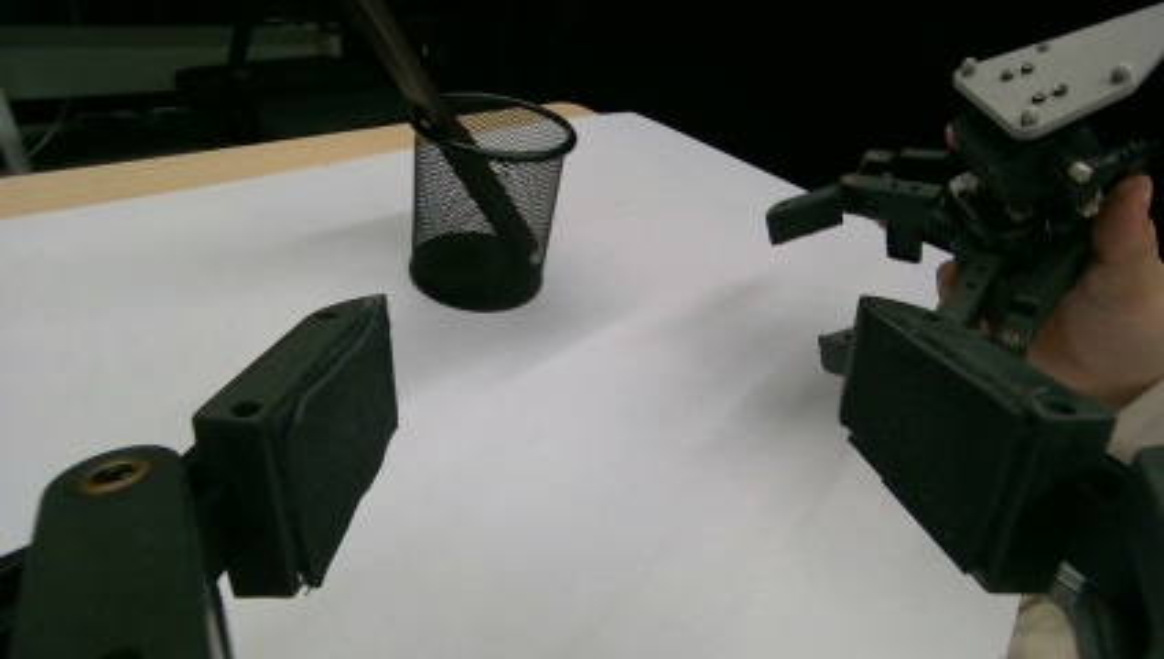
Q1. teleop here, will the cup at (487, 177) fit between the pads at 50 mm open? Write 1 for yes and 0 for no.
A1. 0

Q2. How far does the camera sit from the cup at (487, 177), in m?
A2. 0.297 m.

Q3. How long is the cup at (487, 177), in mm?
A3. 125 mm.

